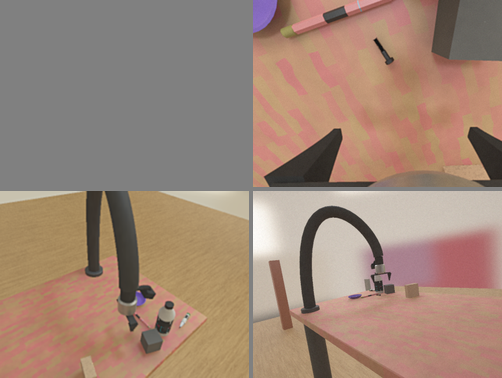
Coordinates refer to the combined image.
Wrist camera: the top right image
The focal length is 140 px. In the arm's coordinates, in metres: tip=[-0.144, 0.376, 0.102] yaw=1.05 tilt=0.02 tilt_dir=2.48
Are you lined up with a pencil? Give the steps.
Pencil: pixel (342, 12)
Going straight down, the gripper lands at: (398, 88)
Offset right in the image ~ -0.056 m
Offset up in the image ~ 0.083 m
Image right, in the arm's axes = (cos(yaw), sin(yaw)) = (cos(1.05), sin(1.05)) = (0.498, 0.867)
Image up, in the arm's axes = (-sin(yaw), cos(yaw)) = (-0.867, 0.498)
Move = offset right * image right + offset up * image up = -0.056 * (0.498, 0.867) + 0.083 * (-0.867, 0.498) = (-0.100, -0.007) m
New position = tip + move = (-0.144, 0.376) + (-0.100, -0.007) = (-0.244, 0.369) m
Distance to move = sqrt((-0.100)**2 + (-0.007)**2) = 0.100 m
Lined up (within 0.02 m)? 0.100 >= 0.02, so no
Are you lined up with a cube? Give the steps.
Cube: pixel (483, 19)
Going straight down, the gripper lands at: (398, 88)
Offset right in the image ~ 0.058 m
Offset up in the image ~ 0.074 m
Image right, in the arm's axes = (cos(yaw), sin(yaw)) = (cos(1.05), sin(1.05)) = (0.498, 0.867)
Image up, in the arm's axes = (-sin(yaw), cos(yaw)) = (-0.867, 0.498)
Move = offset right * image right + offset up * image up = 0.058 * (0.498, 0.867) + 0.074 * (-0.867, 0.498) = (-0.035, 0.087) m
New position = tip + move = (-0.144, 0.376) + (-0.035, 0.087) = (-0.179, 0.463) m
Distance to move = sqrt((-0.035)**2 + 0.087**2) = 0.094 m
Lined up (within 0.02 m)? 0.094 >= 0.02, so no
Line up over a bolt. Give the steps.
Bolt: pixel (383, 52)
Going straight down, the gripper lands at: (398, 88)
Offset right in the image ~ -0.016 m
Offset up in the image ~ 0.045 m
Image right, in the arm's axes = (cos(yaw), sin(yaw)) = (cos(1.05), sin(1.05)) = (0.498, 0.867)
Image up, in the arm's axes = (-sin(yaw), cos(yaw)) = (-0.867, 0.498)
Move = offset right * image right + offset up * image up = -0.016 * (0.498, 0.867) + 0.045 * (-0.867, 0.498) = (-0.047, 0.009) m
New position = tip + move = (-0.144, 0.376) + (-0.047, 0.009) = (-0.191, 0.385) m
Distance to move = sqrt((-0.047)**2 + 0.009**2) = 0.048 m
Already lined up (within 0.02 m)? 0.048 >= 0.02, so no
